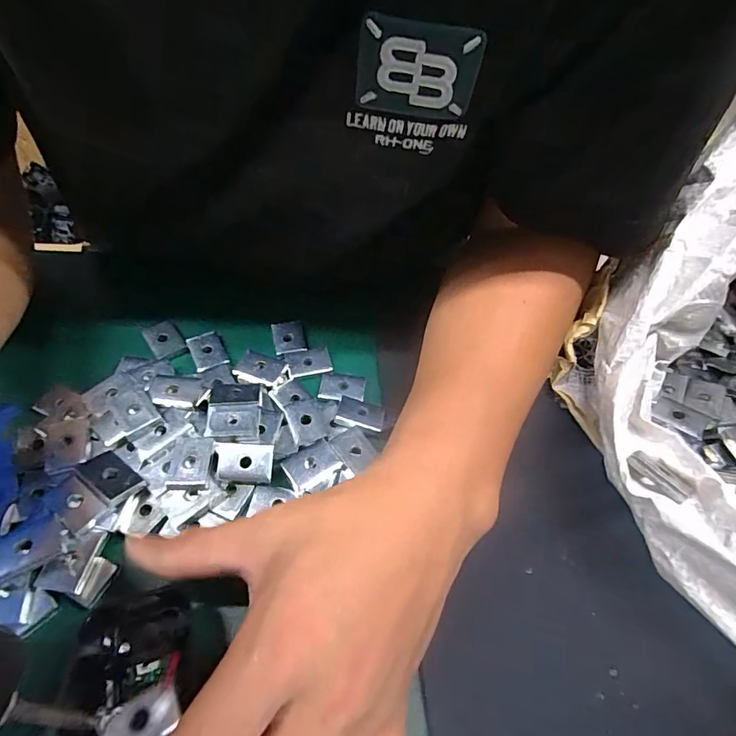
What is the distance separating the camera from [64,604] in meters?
0.21

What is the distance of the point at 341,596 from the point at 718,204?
0.26 metres

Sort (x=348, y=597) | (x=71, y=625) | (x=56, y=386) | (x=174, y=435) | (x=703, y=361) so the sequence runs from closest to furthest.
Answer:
(x=348, y=597) < (x=71, y=625) < (x=174, y=435) < (x=56, y=386) < (x=703, y=361)

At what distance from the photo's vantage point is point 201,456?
0.797ft

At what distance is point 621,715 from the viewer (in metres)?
0.19

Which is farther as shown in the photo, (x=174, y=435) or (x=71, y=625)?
(x=174, y=435)

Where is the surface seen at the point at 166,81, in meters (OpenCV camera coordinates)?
(-0.080, -0.113, 0.185)

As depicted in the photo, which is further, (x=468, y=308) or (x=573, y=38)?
(x=468, y=308)

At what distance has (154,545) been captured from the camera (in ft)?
0.61

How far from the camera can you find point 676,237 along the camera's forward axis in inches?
9.49

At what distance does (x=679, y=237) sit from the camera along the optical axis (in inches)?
9.46

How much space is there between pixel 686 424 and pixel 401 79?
9.27 inches

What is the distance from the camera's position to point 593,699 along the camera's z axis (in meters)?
0.20

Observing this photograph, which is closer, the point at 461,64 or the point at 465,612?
the point at 461,64

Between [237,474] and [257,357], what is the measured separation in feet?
0.26

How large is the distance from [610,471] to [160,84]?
0.27 metres

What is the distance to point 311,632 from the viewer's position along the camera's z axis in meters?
0.15

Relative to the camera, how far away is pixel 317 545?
173 millimetres

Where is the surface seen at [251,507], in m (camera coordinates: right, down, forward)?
(-0.059, 0.071, 0.239)

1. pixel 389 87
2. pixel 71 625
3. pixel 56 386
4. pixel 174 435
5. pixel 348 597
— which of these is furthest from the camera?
pixel 56 386

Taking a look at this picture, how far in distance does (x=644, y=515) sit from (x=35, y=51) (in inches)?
12.29

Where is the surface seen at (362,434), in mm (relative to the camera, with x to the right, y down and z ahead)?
(-3, 37, 262)

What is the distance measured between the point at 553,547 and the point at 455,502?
8.0 cm
